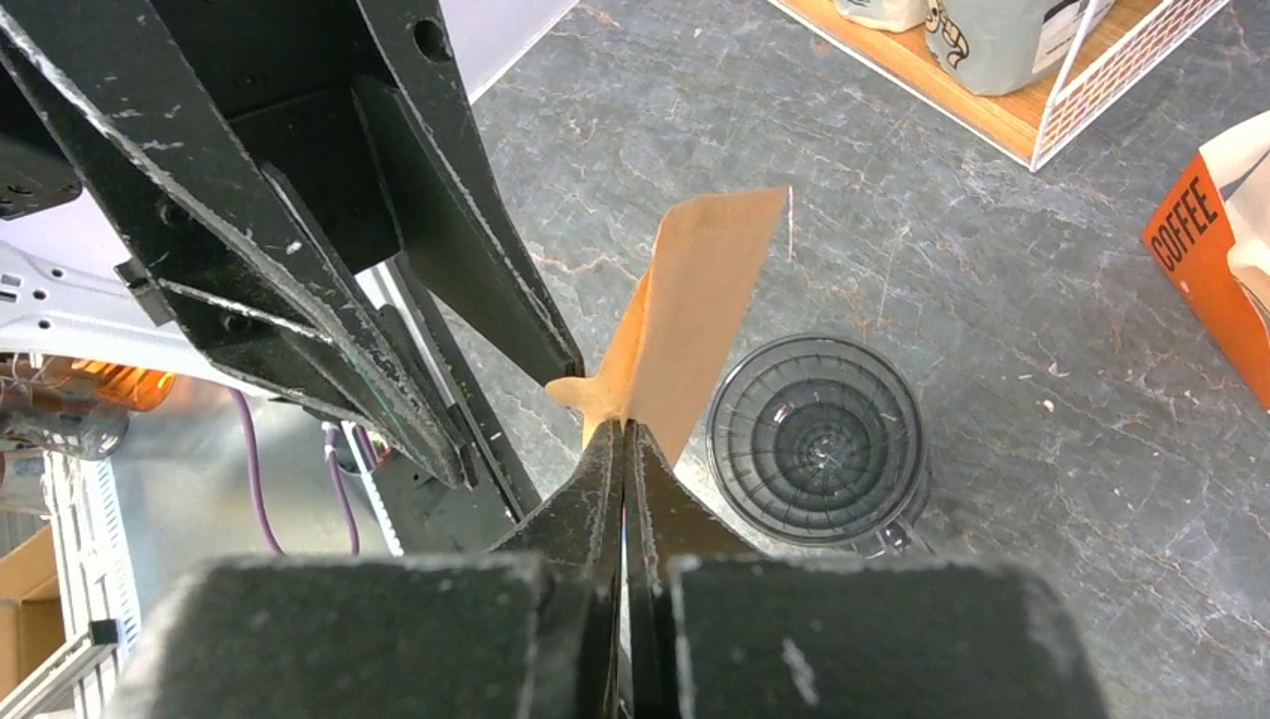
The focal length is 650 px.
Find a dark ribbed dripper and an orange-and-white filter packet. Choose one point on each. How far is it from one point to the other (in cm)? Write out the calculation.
Dark ribbed dripper: at (816, 439), depth: about 38.0 cm
Orange-and-white filter packet: at (1216, 240), depth: about 33.3 cm
Offset across the image: about 22.4 cm
Depth offset = 38.0 - 33.3 = 4.7 cm
Straight-line distance = sqrt(offset across the image^2 + depth offset^2) = sqrt(22.4^2 + 4.7^2) = 22.9 cm
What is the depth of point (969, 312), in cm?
46.3
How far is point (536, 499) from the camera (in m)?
0.57
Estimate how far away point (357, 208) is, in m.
0.17
